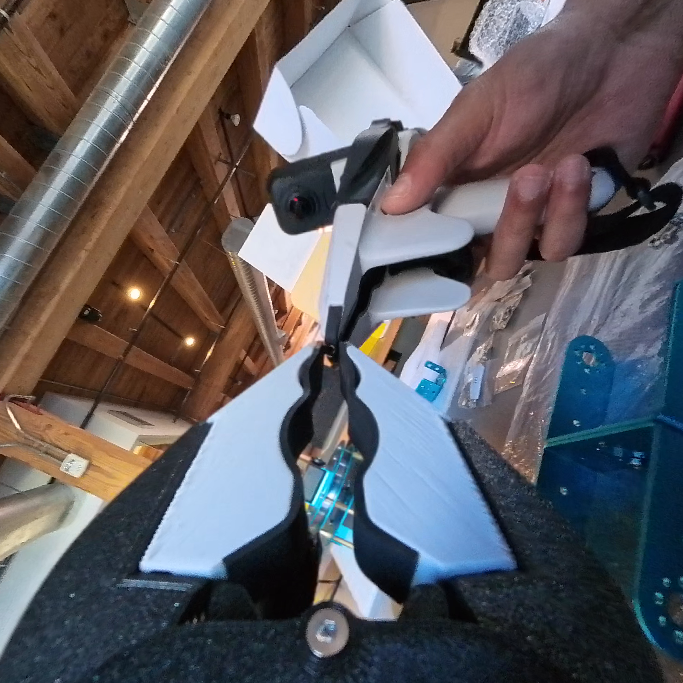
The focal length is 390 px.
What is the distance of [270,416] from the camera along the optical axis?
94 mm

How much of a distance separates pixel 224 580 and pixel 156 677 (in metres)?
0.017

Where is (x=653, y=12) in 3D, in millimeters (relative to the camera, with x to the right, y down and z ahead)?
(135, -140, 187)

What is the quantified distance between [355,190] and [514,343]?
0.202m

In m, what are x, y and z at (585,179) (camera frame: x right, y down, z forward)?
(0.108, -0.070, 0.183)

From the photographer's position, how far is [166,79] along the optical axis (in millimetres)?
3086

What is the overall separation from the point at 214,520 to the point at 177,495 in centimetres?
1.1

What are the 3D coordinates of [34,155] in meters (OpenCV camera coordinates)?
(-2.154, -1.270, 2.818)

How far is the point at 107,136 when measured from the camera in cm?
254.3

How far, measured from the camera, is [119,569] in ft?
0.190

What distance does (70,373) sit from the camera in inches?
158.79

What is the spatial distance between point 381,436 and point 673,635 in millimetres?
97

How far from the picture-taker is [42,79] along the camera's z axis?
240.4 centimetres

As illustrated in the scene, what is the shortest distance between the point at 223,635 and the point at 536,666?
0.132ft

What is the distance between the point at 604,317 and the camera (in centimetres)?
22.3

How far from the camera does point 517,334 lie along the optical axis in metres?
0.324

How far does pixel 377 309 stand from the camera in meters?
0.187
